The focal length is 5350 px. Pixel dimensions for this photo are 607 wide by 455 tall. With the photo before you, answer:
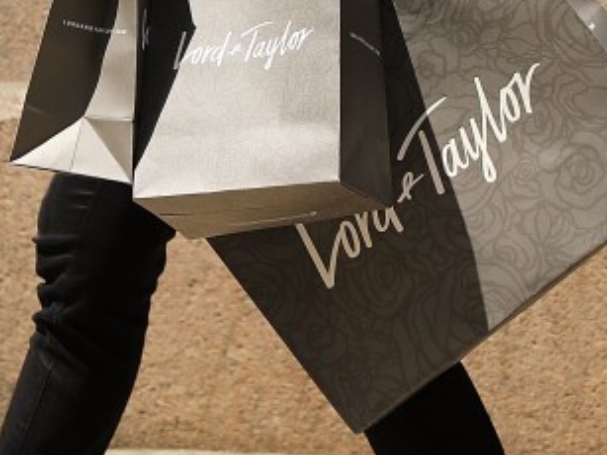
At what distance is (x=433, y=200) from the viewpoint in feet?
21.0

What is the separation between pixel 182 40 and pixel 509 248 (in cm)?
46

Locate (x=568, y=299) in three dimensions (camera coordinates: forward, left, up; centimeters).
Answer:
(941, -46, -13)

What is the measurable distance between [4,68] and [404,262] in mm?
3641

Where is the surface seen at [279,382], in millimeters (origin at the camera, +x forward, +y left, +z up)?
(9822, 43, -285)

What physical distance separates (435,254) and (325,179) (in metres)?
0.44

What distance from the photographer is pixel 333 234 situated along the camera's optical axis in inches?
257

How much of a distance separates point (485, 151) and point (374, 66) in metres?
0.21

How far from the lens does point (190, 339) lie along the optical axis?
9.90 metres

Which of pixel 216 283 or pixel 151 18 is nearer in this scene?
pixel 151 18

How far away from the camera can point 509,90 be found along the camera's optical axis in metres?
6.34

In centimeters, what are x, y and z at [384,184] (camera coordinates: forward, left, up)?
(623, -9, 5)

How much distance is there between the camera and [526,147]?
6332 mm

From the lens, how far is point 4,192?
10.00 meters

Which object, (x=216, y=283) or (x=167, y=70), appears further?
(x=216, y=283)

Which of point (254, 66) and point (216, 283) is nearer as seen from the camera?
point (254, 66)

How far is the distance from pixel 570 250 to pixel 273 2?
46cm

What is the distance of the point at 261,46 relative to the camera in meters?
6.18

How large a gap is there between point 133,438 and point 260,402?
34 centimetres

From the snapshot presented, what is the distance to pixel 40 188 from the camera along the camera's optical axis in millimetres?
9904

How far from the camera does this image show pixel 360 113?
6142mm
